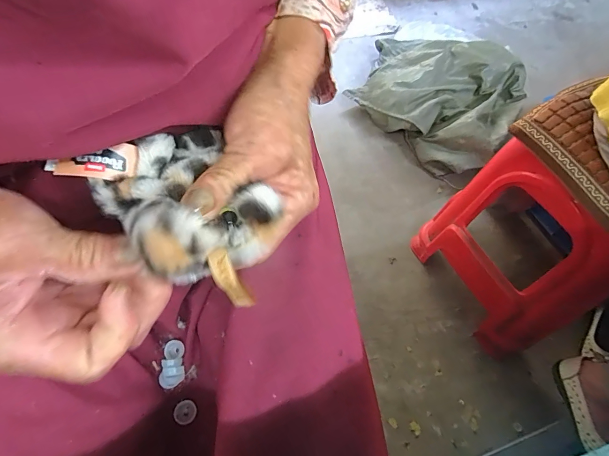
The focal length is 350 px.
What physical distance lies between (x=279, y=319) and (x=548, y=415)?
0.876m

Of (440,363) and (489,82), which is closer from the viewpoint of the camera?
(440,363)

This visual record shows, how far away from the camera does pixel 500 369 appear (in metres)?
0.848

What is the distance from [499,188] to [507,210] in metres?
0.460

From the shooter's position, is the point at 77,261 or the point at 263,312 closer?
the point at 77,261

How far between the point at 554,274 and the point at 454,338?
315 millimetres

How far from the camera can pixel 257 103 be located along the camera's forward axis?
0.190 m

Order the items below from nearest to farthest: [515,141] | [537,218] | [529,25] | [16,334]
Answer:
[16,334], [515,141], [537,218], [529,25]

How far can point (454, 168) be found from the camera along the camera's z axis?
1.125m

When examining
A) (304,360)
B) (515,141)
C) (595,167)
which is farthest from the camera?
(515,141)

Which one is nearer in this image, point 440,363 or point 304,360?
point 304,360

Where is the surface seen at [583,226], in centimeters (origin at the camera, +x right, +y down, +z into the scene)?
(46.1, -0.2, 55.7)

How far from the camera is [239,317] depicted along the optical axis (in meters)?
0.244

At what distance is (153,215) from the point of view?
159 millimetres

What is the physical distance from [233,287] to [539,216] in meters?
1.186

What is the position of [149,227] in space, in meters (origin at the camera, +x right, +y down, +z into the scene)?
(-0.069, 0.000, 0.159)

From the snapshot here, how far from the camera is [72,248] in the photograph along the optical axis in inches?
6.52

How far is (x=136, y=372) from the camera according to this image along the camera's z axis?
273 mm

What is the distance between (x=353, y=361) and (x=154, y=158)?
0.198 metres

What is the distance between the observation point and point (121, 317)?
0.163m

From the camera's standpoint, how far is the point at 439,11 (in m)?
1.667

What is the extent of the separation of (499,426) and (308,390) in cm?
77.8

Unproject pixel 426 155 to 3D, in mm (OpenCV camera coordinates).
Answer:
(420, -250, 1183)
